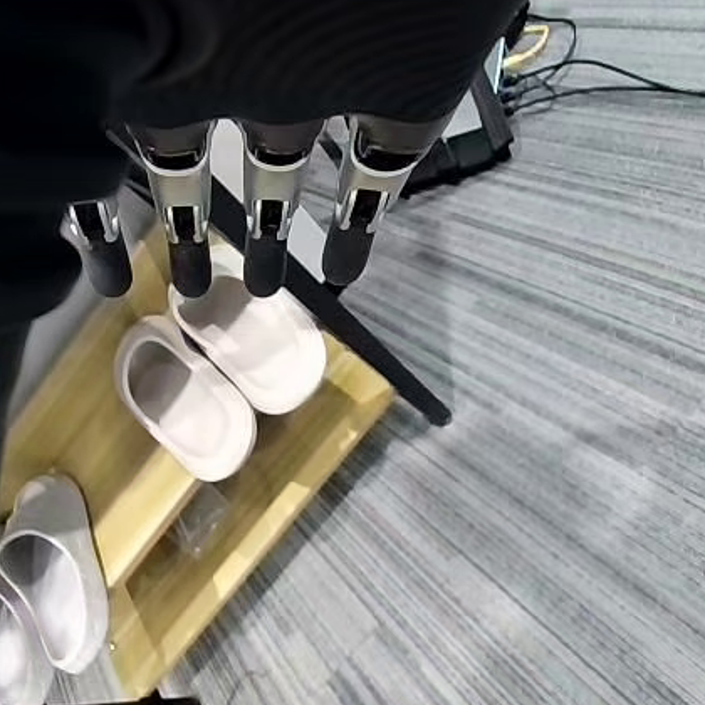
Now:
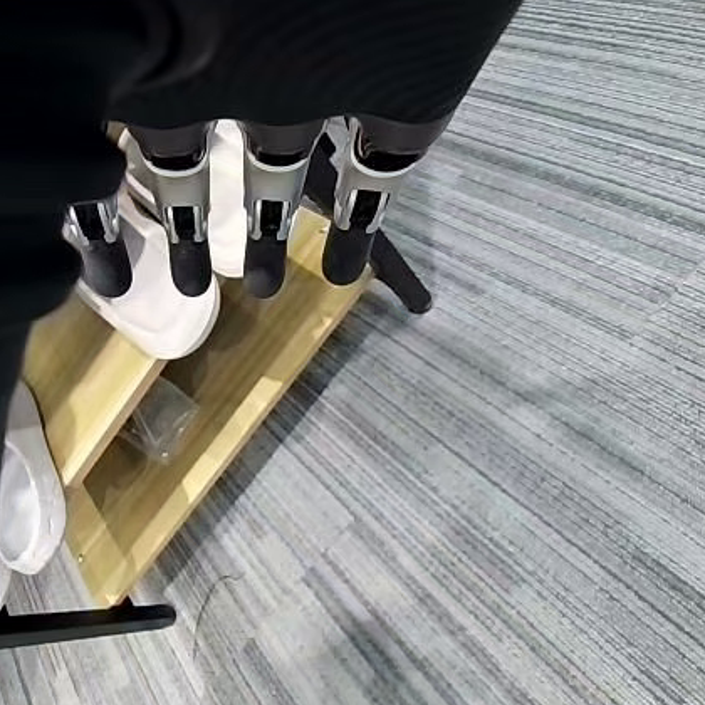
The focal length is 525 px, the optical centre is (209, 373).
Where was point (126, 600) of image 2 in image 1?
[155, 692]
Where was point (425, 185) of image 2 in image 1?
[444, 307]
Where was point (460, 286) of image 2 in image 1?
[478, 403]
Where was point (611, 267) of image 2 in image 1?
[619, 398]
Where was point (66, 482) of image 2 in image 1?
[110, 584]
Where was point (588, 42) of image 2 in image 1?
[593, 189]
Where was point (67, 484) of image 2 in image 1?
[111, 586]
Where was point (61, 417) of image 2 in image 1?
[108, 520]
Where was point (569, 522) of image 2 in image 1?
[587, 645]
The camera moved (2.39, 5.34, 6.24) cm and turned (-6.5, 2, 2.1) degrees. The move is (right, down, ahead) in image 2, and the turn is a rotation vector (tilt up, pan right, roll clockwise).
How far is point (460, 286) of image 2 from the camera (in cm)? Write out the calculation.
In image 1: (478, 403)
Lens distortion: small
With the camera's turn undone = (478, 403) rotated by (6.5, -2, -2.1) degrees = (455, 334)
Disparity in y = 334 − 286 = 48 px
Pixels from centre = 334 − 373 = -39 px
Depth = (focal length × move down − pixels from centre × move ahead) ÷ disparity = (525 × 5.34 − (-39) × 6.24) ÷ 48 = (2803.5 − (-243.36)) ÷ 48 = 3046.86 ÷ 48 = 63.5 cm
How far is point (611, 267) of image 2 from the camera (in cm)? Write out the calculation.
In image 1: (619, 398)
Lens distortion: small
With the camera's turn undone = (619, 398) rotated by (6.5, -2, -2.1) degrees = (591, 324)
Disparity in y = 324 − 267 = 57 px
Pixels from centre = 324 − 373 = -49 px
Depth = (focal length × move down − pixels from centre × move ahead) ÷ disparity = (525 × 5.34 − (-49) × 6.24) ÷ 57 = (2803.5 − (-305.76)) ÷ 57 = 3109.26 ÷ 57 = 54.5 cm
